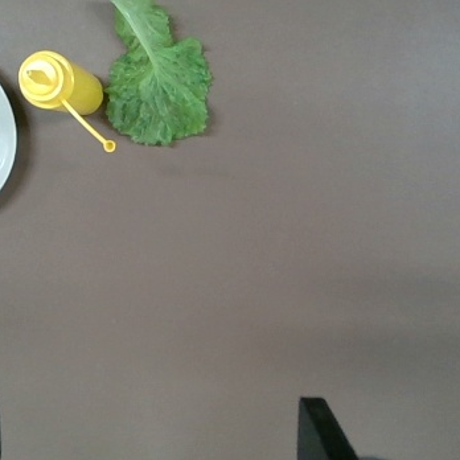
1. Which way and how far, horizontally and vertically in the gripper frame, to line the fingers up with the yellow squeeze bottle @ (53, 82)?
It's 9.7cm to the left and 14.5cm up.
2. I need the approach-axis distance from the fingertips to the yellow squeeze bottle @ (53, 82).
Estimated 27.7cm.
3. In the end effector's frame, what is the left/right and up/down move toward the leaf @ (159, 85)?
You'd move 1.5cm to the left and 16.1cm up.
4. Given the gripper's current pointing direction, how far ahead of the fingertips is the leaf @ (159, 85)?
About 40.4cm, forward only.
